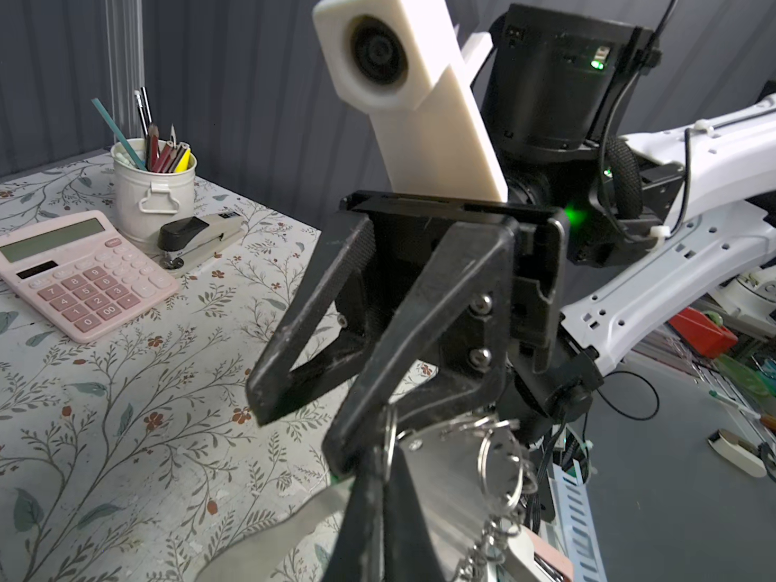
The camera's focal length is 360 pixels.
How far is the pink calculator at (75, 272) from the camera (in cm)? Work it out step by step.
True size ≈ 12.5 cm
Opposite edges: (40, 312), (114, 229)
Size in pixels = sqrt((114 - 40)^2 + (312 - 229)^2) = 111 px
Depth = focal length * true size / size in pixels = 360 * 12.5 / 111 = 40.5 cm
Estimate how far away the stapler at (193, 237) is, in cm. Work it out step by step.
True size ≈ 12.3 cm
Opposite edges: (161, 258), (235, 212)
Size in pixels = sqrt((235 - 161)^2 + (258 - 212)^2) = 87 px
Depth = focal length * true size / size in pixels = 360 * 12.3 / 87 = 50.9 cm
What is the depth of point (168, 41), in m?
0.621
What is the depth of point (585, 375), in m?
0.354
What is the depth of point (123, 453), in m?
0.299
